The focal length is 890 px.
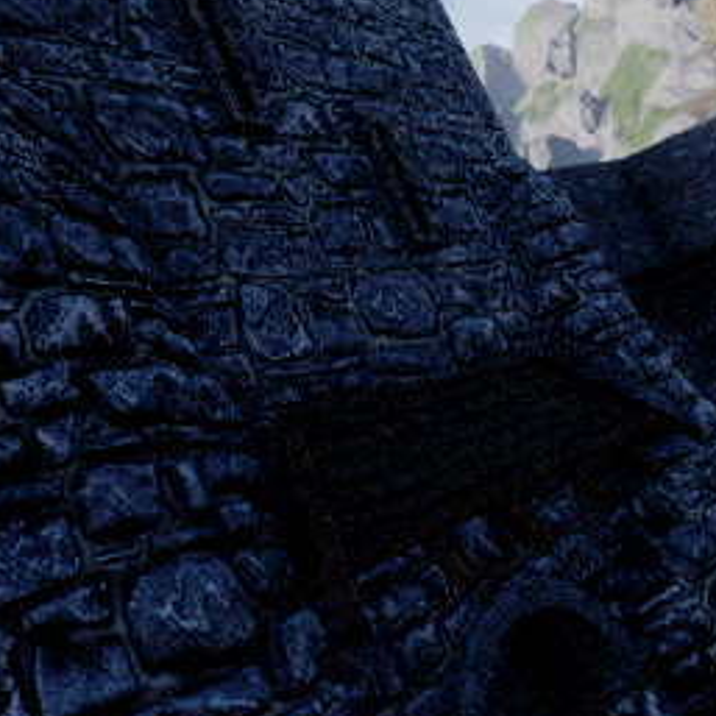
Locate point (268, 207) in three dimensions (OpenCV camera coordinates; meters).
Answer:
(-0.84, -1.54, 8.93)

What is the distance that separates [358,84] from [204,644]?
7522mm

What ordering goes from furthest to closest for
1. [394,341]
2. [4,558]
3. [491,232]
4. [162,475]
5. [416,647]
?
[491,232] → [394,341] → [416,647] → [162,475] → [4,558]

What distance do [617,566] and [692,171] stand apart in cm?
1070

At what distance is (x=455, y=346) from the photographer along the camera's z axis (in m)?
10.1

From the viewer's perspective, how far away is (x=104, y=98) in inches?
316

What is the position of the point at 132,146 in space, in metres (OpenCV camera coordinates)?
(-1.96, -1.92, 8.02)

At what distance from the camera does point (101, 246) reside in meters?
6.75

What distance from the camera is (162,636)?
17.9ft

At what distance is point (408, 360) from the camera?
9432mm

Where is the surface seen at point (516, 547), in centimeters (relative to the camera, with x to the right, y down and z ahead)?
(169, 187, 938)

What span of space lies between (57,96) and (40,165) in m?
1.30

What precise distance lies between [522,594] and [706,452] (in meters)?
3.87

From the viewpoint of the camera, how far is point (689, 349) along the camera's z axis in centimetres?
1784

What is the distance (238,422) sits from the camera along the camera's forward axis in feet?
24.0

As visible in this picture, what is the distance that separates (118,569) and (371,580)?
2884mm

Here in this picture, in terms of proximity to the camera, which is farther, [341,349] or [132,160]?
[341,349]

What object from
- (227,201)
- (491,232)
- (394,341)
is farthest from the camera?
(491,232)

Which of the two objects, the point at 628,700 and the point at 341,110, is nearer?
the point at 628,700

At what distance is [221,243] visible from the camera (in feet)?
27.2

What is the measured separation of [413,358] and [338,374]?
1.19m

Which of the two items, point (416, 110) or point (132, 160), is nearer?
point (132, 160)

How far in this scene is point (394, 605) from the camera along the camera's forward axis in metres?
7.94
